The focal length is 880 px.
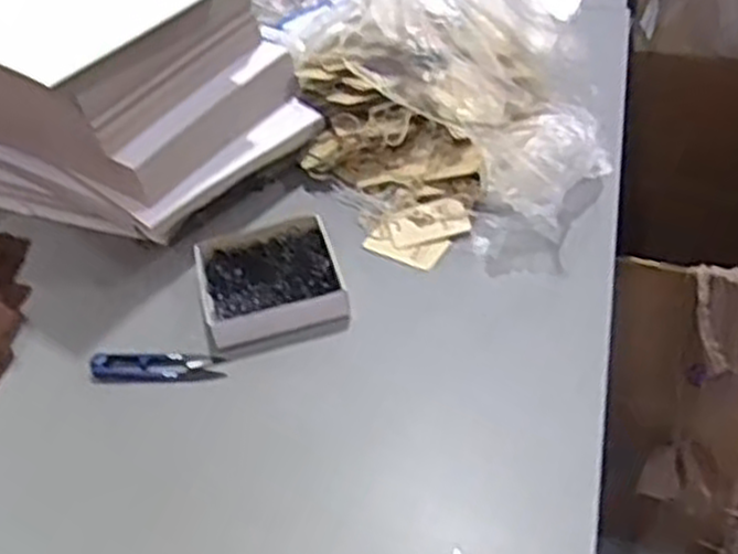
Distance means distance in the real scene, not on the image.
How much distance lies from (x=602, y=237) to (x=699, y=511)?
536 mm

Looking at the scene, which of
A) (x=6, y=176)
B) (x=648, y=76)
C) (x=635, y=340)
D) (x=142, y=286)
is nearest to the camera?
(x=142, y=286)

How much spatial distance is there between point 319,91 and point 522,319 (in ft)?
0.95

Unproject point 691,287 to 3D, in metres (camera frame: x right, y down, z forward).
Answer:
(0.330, 0.011, 0.908)

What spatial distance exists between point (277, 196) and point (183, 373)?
0.688ft

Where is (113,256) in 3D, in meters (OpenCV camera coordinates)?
(-0.217, -0.017, 0.738)

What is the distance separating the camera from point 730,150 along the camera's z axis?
1.23m

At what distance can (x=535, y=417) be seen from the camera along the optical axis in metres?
0.60

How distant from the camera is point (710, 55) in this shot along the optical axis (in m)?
1.14

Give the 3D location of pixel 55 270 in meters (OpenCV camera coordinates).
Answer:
(-0.266, -0.005, 0.738)

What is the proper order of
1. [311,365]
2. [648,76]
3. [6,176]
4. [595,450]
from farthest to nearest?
[648,76], [6,176], [311,365], [595,450]

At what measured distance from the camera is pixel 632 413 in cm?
100.4

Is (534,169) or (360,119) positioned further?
(360,119)

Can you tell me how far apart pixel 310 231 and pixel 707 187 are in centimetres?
75.6

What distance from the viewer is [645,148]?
1.23m

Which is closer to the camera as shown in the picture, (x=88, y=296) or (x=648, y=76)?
(x=88, y=296)

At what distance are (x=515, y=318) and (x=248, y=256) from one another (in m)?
0.22

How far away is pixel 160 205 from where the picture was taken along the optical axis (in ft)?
2.31

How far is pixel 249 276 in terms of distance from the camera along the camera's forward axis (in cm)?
69.7

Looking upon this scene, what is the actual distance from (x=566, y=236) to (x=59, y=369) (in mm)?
402

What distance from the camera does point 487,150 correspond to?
67.6 centimetres

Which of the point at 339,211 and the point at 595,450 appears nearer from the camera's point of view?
the point at 595,450

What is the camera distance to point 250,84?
75.4 cm
